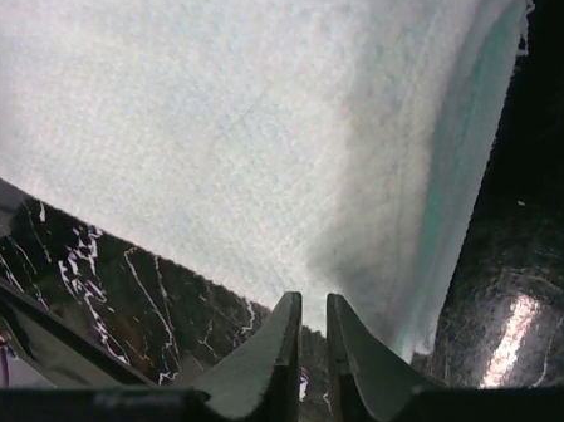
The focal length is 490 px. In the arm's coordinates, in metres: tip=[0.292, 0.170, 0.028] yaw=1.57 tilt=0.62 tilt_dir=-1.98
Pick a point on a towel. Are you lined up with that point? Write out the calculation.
Towel: pixel (268, 108)
Where the gripper would land if lowered vertically: (325, 291)
Error right in the picture ≈ -0.022 m
Error up in the picture ≈ 0.053 m
Picture right, in the arm's axes = (cos(yaw), sin(yaw)) = (cos(1.57), sin(1.57)) = (0.001, 1.000)
Picture up, in the arm's axes = (-sin(yaw), cos(yaw)) = (-1.000, 0.001)
Move = error right × picture right + error up × picture up = -0.022 × (0.001, 1.000) + 0.053 × (-1.000, 0.001) = (-0.053, -0.022) m
Target = tip + move = (0.292, 0.170) + (-0.053, -0.022) = (0.239, 0.148) m
Length of the move = √((-0.053)² + (-0.022)²) = 0.057 m
Lined up (within 0.02 m)? 0.057 ≥ 0.02, so no
